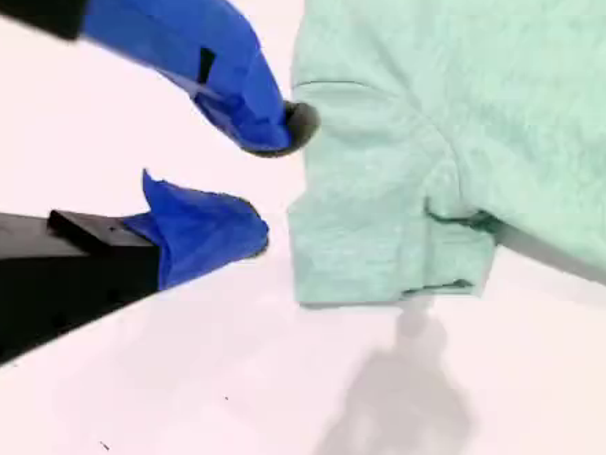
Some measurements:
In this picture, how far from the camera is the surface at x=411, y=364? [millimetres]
147
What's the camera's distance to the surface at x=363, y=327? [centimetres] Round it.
15
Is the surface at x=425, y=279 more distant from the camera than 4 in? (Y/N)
Y
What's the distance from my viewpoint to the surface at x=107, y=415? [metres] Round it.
0.20
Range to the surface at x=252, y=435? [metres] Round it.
0.17
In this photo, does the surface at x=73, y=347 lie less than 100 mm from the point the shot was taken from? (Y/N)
N
